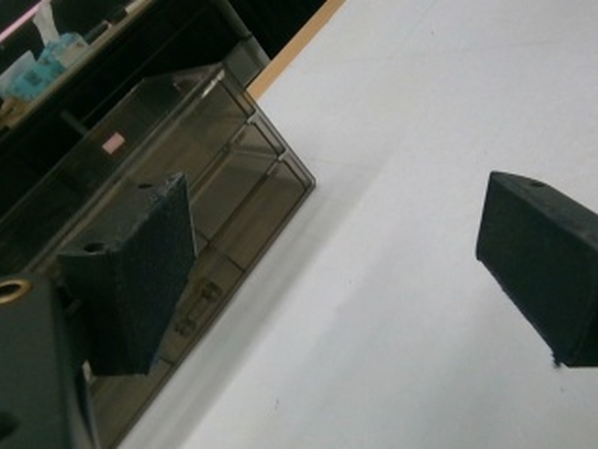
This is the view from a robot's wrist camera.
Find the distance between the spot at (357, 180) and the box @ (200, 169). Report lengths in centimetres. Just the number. 10.1
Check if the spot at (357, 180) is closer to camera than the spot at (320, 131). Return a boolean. true
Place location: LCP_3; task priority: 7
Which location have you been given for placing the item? LCP_3
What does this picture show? It shows my open black gripper over a white tabletop, with a translucent brown compartmented box on the left.
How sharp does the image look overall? Slightly soft and grainy
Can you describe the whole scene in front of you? My two dark gripper fingers are spread apart above a white surface. A see-through, smoky brown box with compartments sits on the left, partly behind one finger. Beyond the table, the background is dark, with some teal and white items at the upper left.
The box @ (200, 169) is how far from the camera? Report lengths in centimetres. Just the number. 23.6
